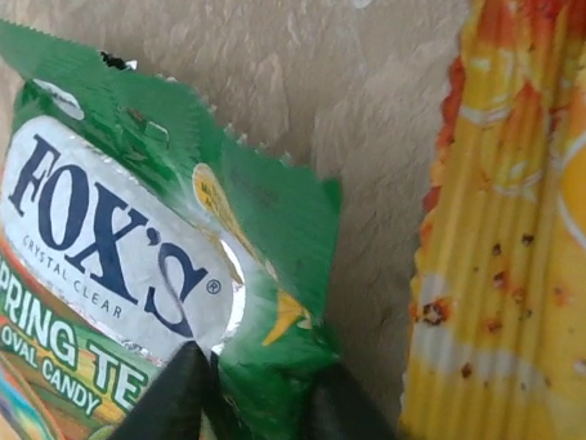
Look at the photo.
> What distance is pixel (374,216) from the camera at (cm)? No need to be exact. Number only.
9
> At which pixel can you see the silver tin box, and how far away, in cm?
Silver tin box not visible
> Give the pixel coordinates of an orange packet.
(551,214)
